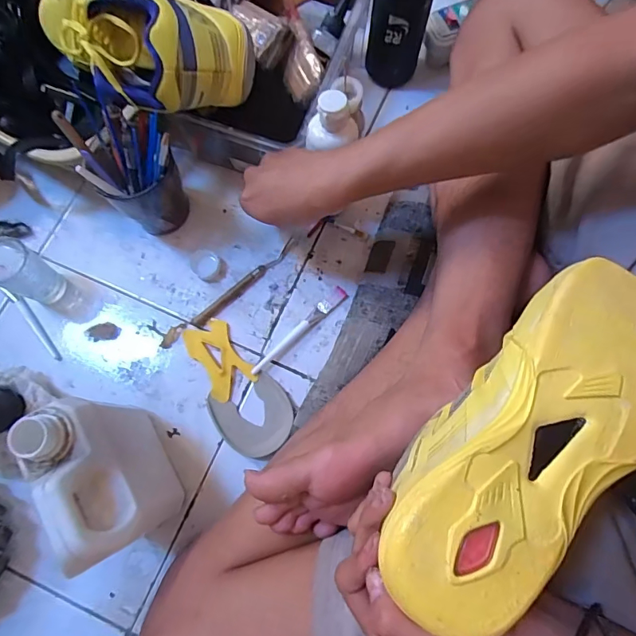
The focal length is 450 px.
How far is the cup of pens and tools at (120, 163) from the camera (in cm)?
48.4
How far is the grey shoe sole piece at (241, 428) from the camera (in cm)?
47.9
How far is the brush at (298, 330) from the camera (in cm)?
50.7
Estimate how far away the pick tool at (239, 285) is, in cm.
52.1
